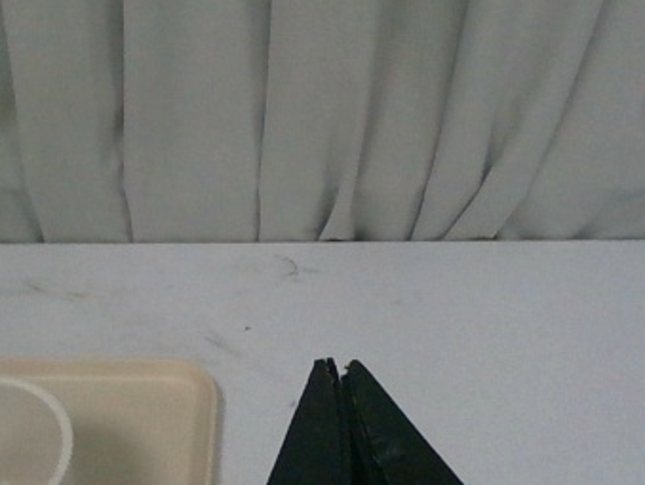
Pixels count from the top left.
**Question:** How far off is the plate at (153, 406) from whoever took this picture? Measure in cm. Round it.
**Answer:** Depth: 46cm.

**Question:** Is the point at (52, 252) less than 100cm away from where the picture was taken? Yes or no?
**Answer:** Yes.

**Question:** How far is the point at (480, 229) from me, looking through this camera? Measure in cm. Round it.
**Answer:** About 62cm.

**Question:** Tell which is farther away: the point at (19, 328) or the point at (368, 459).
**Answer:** Probably the point at (19, 328).

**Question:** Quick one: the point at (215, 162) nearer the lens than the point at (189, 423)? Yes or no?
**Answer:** No.

